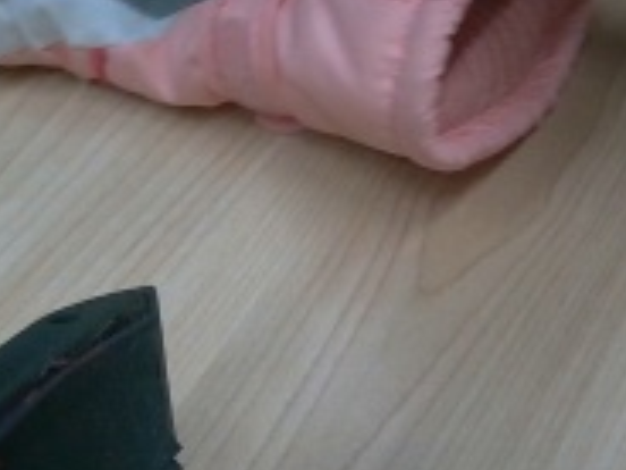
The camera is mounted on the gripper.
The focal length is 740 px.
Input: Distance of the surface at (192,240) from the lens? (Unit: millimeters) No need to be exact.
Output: Approx. 168 millimetres.
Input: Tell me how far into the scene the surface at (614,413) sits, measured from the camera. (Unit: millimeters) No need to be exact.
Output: Approx. 119 millimetres.
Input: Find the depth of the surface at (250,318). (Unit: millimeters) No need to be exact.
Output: Approx. 151 millimetres.
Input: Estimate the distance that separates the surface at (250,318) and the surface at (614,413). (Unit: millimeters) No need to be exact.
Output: Approx. 72 millimetres.
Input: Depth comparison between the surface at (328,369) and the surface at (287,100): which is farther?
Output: The surface at (287,100).
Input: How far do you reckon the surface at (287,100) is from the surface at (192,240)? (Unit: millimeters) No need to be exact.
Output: Approx. 37 millimetres.
